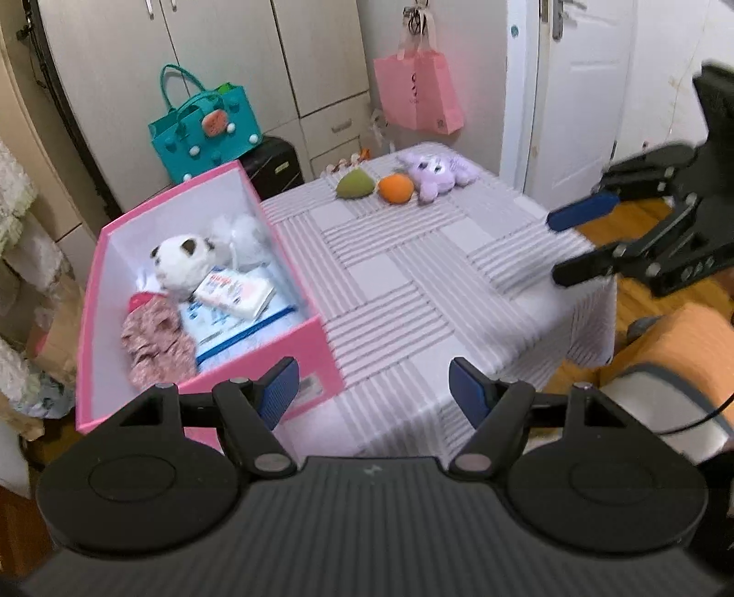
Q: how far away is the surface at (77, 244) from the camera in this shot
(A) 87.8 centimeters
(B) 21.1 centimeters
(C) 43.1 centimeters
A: A
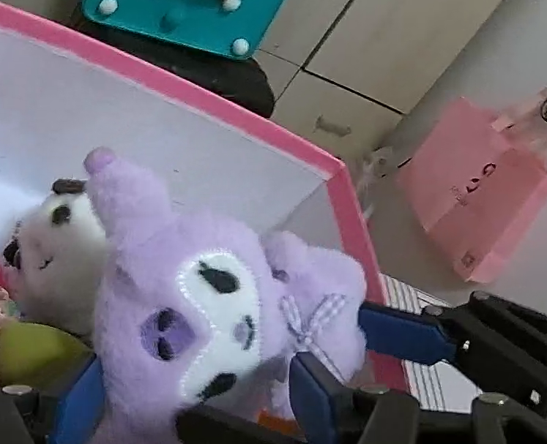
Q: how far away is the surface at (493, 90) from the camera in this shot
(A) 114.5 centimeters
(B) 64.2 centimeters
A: A
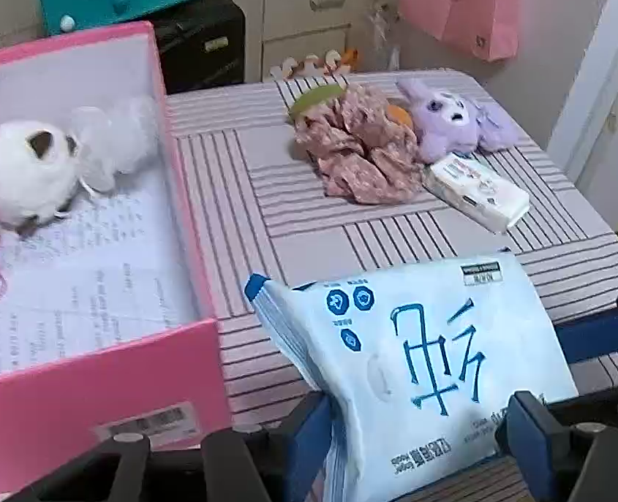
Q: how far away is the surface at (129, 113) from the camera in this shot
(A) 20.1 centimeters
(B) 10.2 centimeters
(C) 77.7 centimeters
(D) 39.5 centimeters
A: D
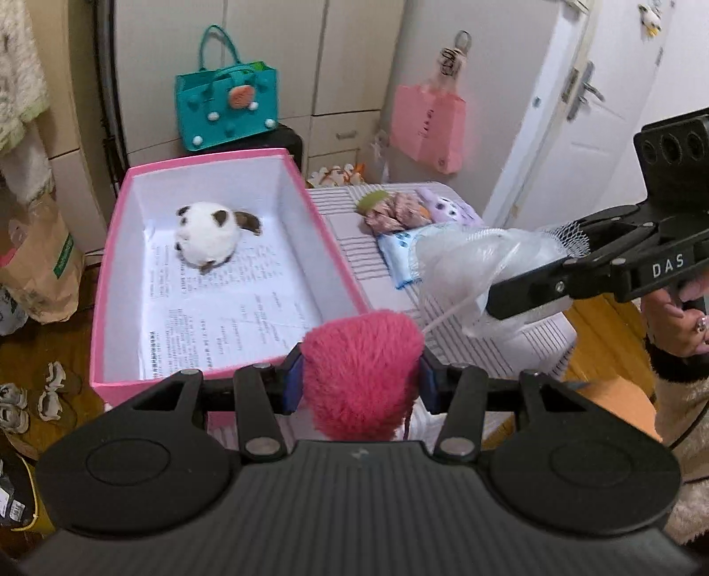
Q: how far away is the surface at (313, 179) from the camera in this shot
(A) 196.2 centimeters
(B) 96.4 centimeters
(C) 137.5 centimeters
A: C
